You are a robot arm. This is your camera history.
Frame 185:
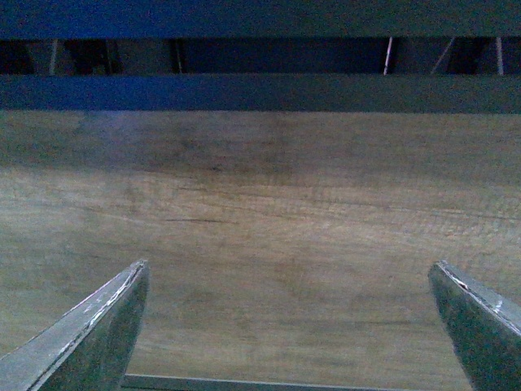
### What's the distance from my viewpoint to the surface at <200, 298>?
0.361 metres

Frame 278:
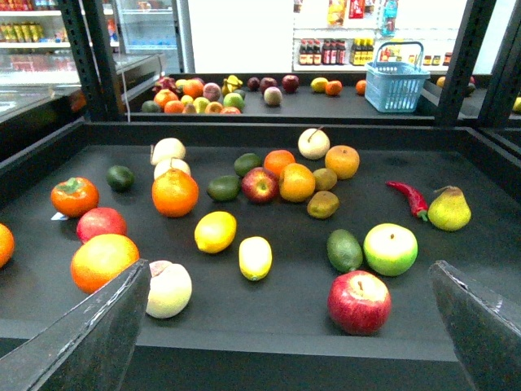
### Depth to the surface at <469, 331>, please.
0.084 metres

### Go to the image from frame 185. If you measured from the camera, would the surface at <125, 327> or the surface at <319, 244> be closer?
the surface at <125, 327>

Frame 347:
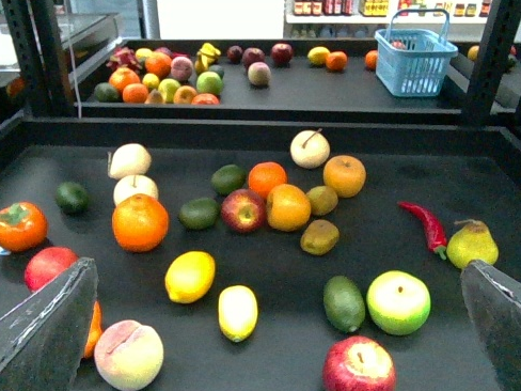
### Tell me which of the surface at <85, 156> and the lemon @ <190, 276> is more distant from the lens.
the surface at <85, 156>

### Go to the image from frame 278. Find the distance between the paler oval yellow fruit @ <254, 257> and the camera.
0.531 metres

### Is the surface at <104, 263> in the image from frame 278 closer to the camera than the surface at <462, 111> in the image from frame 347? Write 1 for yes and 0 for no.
1

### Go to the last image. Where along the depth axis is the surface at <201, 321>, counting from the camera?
0.616 metres

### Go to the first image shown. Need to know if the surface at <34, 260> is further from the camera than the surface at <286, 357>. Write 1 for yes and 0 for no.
0

